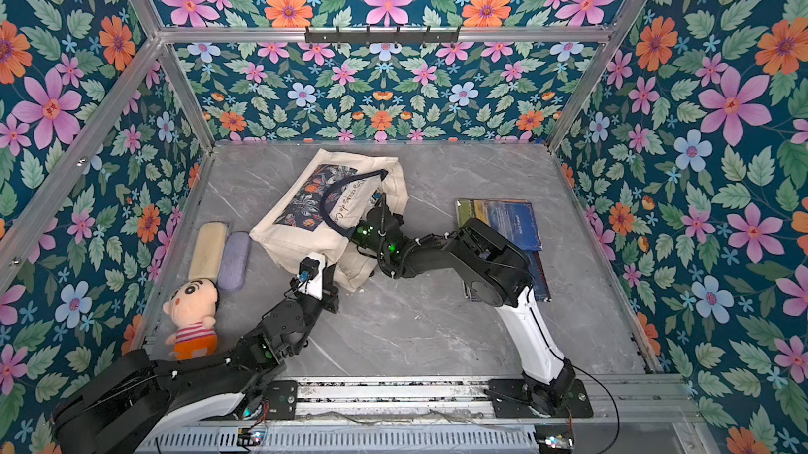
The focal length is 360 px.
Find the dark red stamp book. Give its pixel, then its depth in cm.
(473, 295), 59.9 cm
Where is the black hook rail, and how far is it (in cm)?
(397, 36), 92.4 cm
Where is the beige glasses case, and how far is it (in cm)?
(205, 261), 91.0 cm
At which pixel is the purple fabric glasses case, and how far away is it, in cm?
(234, 263), 91.6 cm
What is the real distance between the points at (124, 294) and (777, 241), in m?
1.293
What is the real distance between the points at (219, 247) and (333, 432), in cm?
50.1
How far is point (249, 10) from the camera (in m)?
0.907
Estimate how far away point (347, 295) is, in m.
0.899
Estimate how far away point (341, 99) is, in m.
1.136
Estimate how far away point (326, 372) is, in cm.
79.2
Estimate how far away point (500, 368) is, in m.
0.797
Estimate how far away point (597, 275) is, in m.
0.929
